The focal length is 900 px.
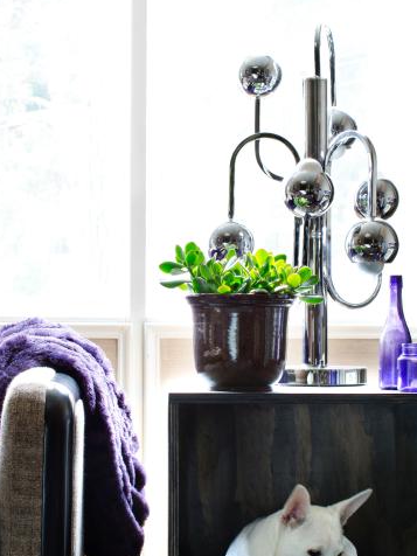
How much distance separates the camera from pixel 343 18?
2.62 meters

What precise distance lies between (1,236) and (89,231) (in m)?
0.25

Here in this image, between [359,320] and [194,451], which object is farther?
[359,320]

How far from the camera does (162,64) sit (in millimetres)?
2593

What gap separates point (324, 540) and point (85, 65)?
1.55m

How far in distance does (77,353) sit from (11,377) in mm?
152

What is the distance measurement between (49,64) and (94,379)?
47.7 inches

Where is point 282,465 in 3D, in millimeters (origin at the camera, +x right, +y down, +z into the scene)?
(171, 434, 2068)

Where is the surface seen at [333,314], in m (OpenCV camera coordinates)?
(0.35, 0.10, 2.54)

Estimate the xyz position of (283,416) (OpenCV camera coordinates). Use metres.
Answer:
(0.17, 0.32, 2.07)

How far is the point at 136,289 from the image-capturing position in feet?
8.11

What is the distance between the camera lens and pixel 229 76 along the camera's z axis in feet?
8.60

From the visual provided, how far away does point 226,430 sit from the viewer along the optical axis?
80.9 inches

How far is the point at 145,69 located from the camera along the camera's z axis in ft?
8.19

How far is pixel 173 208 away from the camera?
102 inches

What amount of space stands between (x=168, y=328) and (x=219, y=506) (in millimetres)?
567

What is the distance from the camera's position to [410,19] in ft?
8.59

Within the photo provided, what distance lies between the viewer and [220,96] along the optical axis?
2.62 m

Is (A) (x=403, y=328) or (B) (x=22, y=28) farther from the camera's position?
(B) (x=22, y=28)

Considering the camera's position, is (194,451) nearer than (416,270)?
Yes

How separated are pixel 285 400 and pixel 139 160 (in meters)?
1.04
